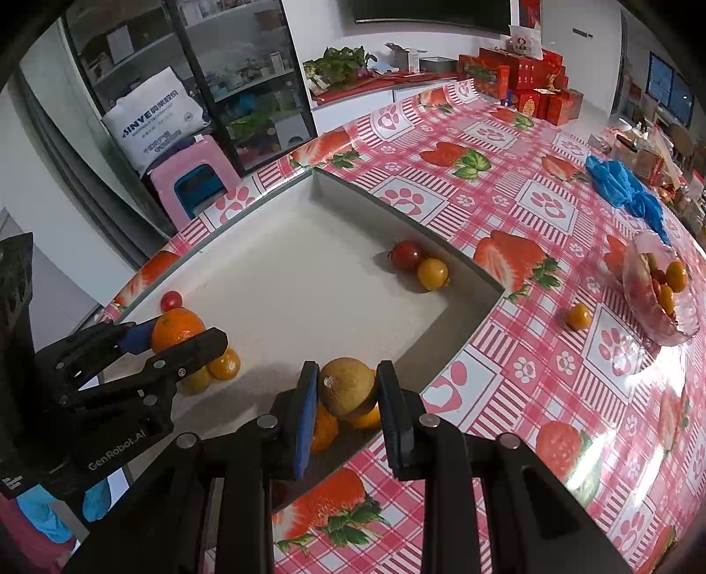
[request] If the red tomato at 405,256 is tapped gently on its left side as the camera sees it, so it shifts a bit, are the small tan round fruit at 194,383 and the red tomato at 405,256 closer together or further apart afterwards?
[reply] further apart
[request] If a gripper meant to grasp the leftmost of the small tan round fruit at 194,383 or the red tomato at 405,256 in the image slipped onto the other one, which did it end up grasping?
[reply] the red tomato
